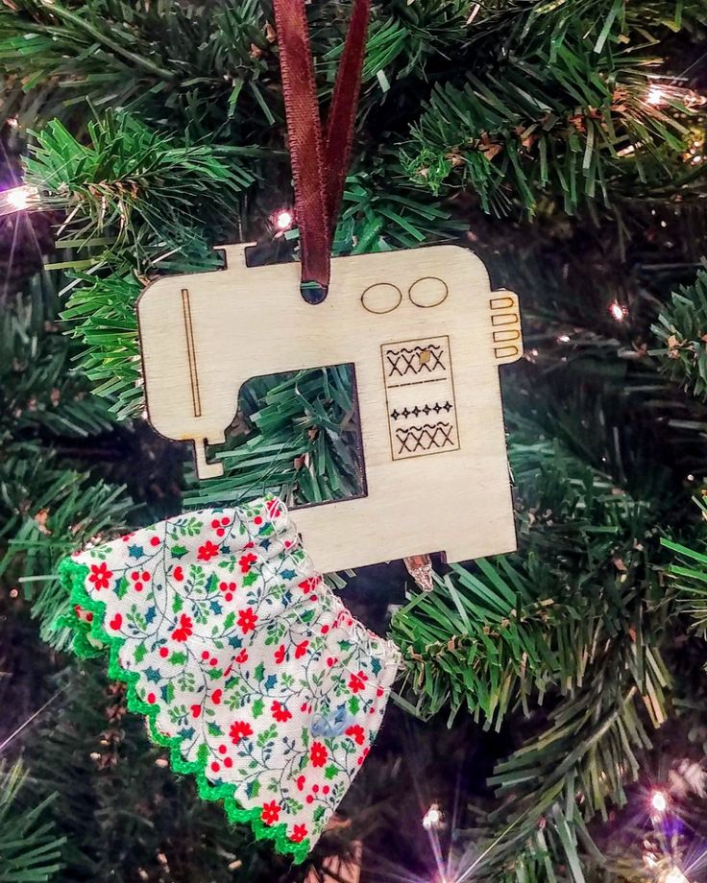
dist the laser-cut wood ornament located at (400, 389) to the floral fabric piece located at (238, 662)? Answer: approx 7.5 centimeters
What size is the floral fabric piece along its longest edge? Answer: It's 7.7 centimeters long.
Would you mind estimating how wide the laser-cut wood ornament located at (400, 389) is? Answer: It measures about 9.4 centimeters.
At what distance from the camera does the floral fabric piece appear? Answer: The depth is 26.8 centimeters.
